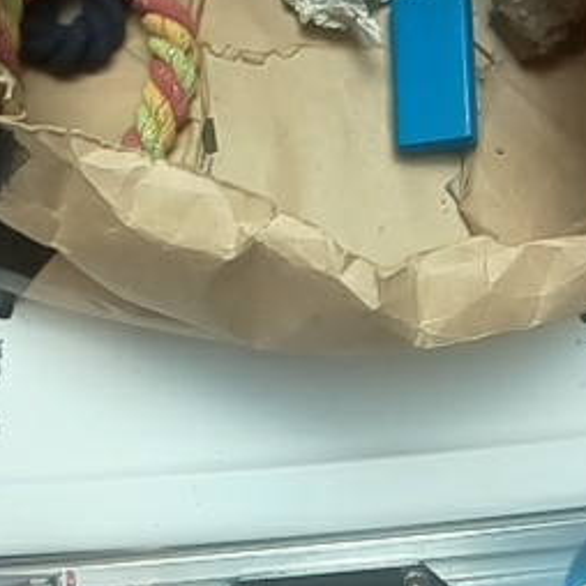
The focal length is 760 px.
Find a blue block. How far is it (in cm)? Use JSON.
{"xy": [432, 68], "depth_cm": 28.1}
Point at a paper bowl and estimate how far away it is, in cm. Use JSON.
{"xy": [245, 259], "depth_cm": 18.9}
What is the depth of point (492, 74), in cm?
29.6
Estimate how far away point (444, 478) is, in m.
0.282
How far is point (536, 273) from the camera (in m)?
0.197
